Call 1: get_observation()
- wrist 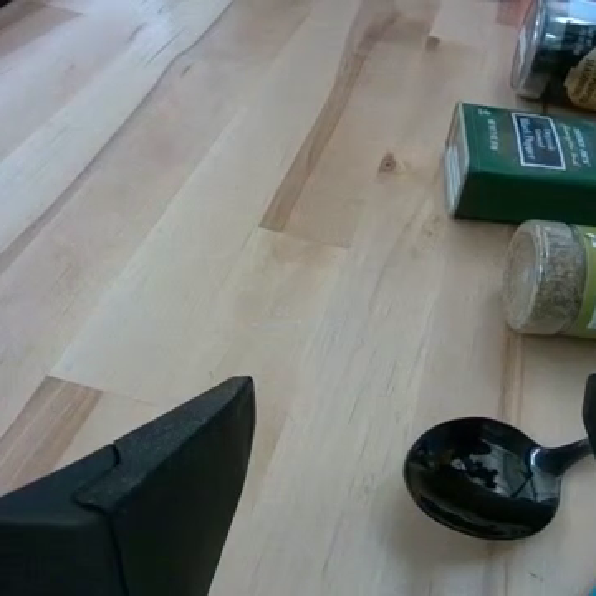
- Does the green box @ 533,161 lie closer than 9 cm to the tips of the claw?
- no
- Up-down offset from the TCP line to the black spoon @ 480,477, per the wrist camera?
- down 4.7 cm
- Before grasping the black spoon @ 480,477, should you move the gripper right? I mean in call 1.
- yes
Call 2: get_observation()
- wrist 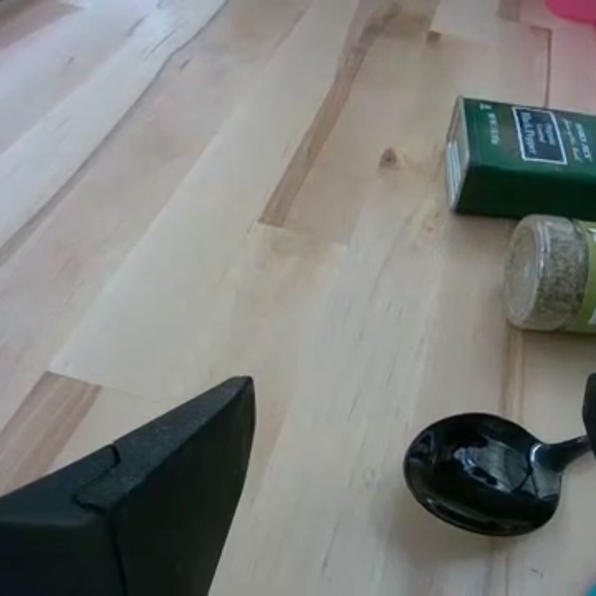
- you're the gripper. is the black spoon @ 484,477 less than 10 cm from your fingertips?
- yes
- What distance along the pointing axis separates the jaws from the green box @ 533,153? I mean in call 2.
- 16.0 cm
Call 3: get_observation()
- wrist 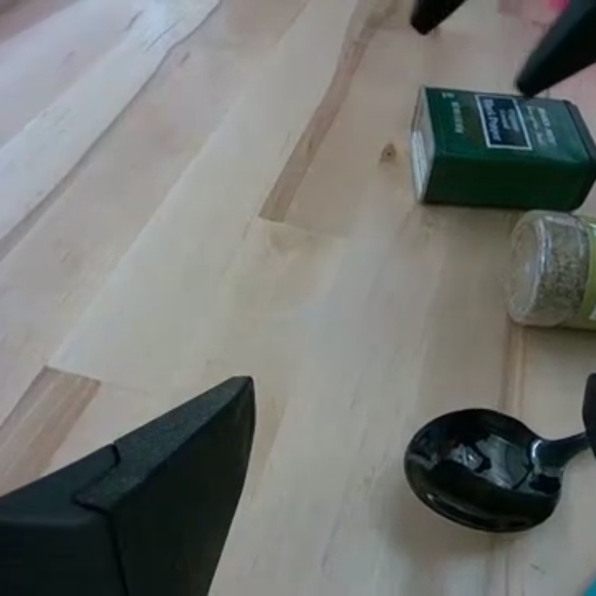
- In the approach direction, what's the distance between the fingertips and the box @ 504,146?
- 15.7 cm
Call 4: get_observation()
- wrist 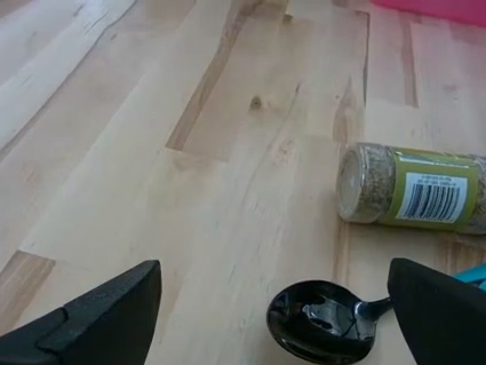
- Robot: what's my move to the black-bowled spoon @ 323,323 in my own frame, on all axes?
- right 2.4 cm, then down 4.3 cm, then forward 3.5 cm
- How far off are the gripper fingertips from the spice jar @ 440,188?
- 12.7 cm
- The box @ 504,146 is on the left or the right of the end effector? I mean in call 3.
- right
